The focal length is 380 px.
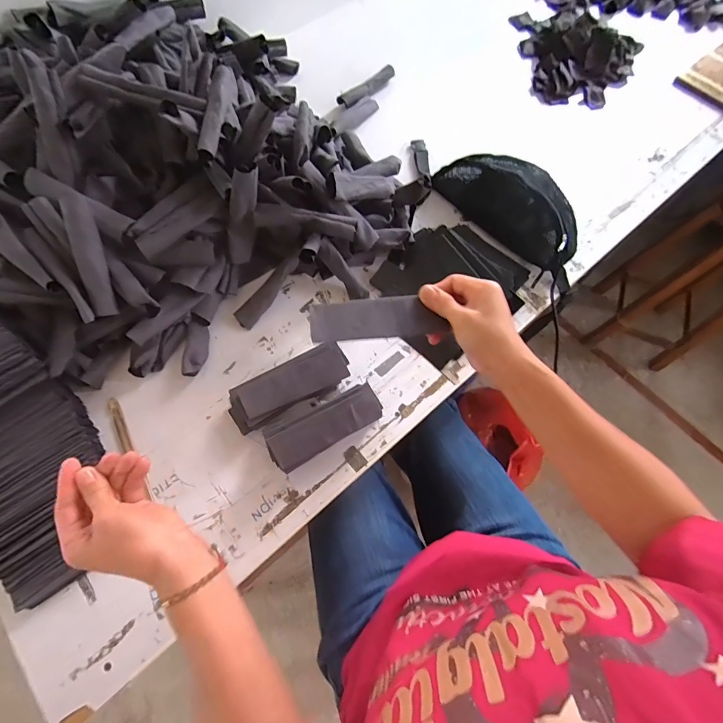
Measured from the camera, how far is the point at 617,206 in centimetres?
74.4

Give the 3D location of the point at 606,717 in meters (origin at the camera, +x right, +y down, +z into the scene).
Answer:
(0.128, 0.186, 0.200)

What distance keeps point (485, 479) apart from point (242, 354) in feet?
1.404

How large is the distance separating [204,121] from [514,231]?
1.662 ft

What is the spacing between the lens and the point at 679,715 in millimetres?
187

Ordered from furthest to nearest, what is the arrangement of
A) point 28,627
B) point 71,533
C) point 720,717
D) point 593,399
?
point 593,399
point 28,627
point 71,533
point 720,717

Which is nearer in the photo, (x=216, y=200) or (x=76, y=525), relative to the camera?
(x=76, y=525)

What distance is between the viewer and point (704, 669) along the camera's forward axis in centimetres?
21.3

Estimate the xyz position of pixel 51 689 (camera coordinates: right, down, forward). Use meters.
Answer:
(-0.340, 0.360, 0.419)

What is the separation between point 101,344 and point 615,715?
2.254 ft

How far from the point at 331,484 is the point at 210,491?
0.162 m

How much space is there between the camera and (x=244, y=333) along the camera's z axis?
0.602 m

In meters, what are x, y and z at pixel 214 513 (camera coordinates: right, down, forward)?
(-0.192, 0.199, 0.501)

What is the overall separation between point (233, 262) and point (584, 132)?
0.806 metres

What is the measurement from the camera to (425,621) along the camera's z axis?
0.341 meters

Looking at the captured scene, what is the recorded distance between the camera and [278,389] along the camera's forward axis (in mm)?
530

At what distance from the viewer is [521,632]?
0.261m

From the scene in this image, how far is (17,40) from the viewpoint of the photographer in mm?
565

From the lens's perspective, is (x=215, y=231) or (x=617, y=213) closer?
(x=215, y=231)

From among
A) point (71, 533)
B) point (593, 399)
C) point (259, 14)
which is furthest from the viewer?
point (593, 399)

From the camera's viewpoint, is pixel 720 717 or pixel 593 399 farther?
pixel 593 399

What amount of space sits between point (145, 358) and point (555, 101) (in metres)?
0.963

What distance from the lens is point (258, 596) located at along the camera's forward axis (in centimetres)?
112.6
